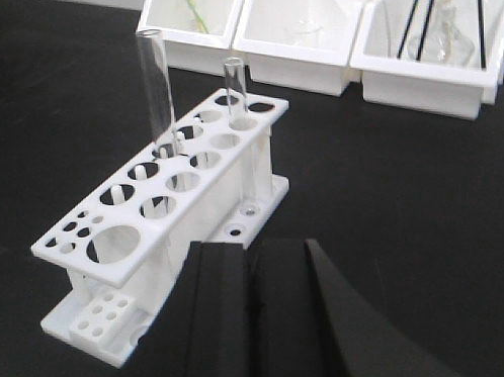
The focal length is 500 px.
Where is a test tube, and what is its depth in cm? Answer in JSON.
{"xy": [148, 38], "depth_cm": 32.8}
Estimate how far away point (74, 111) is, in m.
0.689
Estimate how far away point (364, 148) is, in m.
0.568
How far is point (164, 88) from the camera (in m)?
0.344
